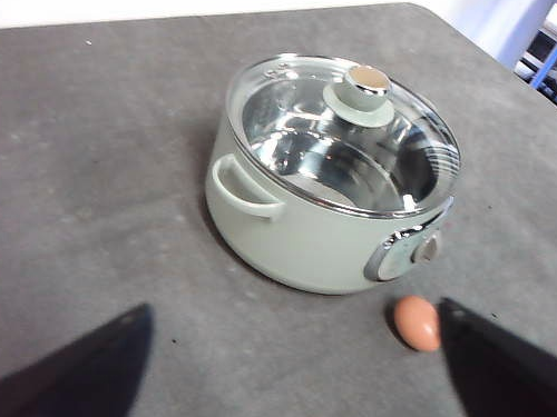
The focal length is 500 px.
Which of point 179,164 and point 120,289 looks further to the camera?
point 179,164

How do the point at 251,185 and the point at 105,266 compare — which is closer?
the point at 251,185

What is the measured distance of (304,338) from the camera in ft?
1.560

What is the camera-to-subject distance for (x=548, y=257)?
2.092 feet

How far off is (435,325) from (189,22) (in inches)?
23.89

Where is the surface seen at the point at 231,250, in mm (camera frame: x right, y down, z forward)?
(-49, 44, 527)

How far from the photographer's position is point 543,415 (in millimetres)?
86

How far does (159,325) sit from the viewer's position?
17.74 inches

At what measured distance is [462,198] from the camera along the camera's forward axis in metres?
0.678

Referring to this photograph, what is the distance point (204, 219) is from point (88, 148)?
158 millimetres

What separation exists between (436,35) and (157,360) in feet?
2.862

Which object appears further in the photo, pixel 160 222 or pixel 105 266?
pixel 160 222

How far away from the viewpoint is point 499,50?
153.1 cm

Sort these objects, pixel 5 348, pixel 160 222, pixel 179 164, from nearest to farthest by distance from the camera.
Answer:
pixel 5 348, pixel 160 222, pixel 179 164

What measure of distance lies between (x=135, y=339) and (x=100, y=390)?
16mm

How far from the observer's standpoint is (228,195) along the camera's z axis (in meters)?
0.412

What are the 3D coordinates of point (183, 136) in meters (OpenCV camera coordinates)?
(-0.118, -0.090, 0.632)

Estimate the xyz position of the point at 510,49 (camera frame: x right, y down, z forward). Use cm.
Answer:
(72.1, -49.5, 156.2)

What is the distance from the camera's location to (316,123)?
57.5 centimetres

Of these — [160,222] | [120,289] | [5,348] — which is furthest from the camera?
[160,222]

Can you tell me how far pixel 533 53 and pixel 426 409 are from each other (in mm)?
1829

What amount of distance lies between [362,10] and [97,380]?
1035mm

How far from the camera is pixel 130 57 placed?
717 mm
